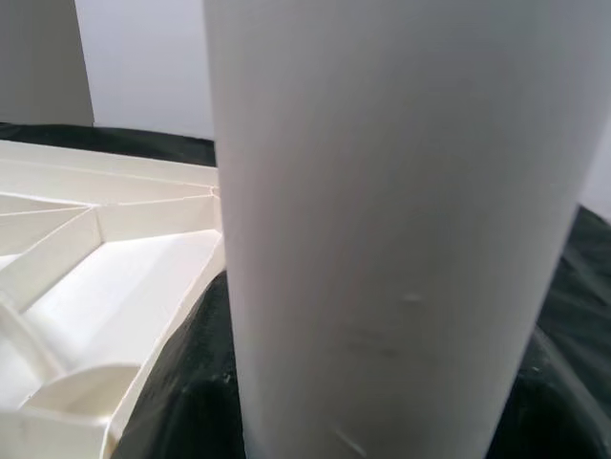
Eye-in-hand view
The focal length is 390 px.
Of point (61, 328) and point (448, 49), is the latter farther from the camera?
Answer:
no
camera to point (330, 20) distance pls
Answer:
roughly 4.1 centimetres
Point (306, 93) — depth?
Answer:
roughly 4.5 centimetres
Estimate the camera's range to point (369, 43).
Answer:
roughly 4.2 centimetres
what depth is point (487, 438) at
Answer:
roughly 6.2 centimetres
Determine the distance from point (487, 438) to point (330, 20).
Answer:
roughly 6.7 centimetres
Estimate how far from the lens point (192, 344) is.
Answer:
roughly 6.3 centimetres
